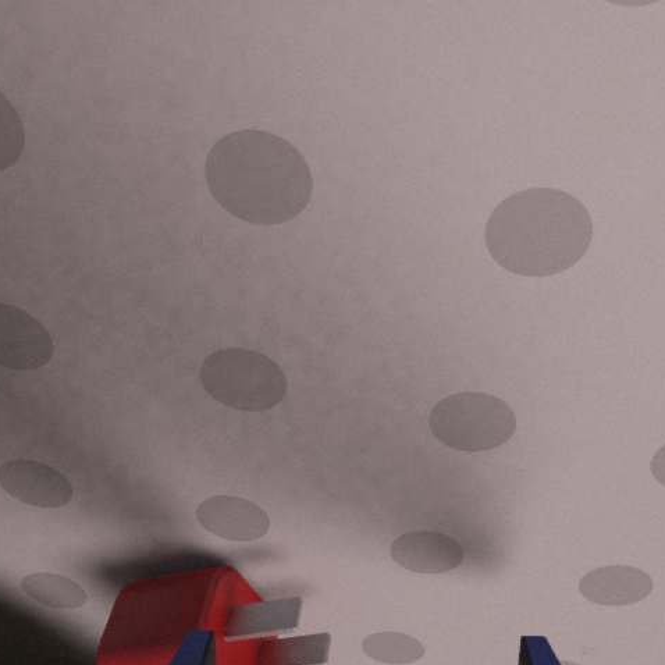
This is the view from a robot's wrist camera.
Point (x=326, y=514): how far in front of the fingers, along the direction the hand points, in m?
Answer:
Point (x=326, y=514): 0.015 m.
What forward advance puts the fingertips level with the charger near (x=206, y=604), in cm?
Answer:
Looks like 1.1 cm.
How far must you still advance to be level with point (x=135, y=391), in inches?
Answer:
Roughly 0.3 in ahead of the tips.
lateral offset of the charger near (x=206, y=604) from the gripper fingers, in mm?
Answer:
29 mm to the left, roughly.
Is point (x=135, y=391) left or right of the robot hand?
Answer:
Left, as far as I can tell.
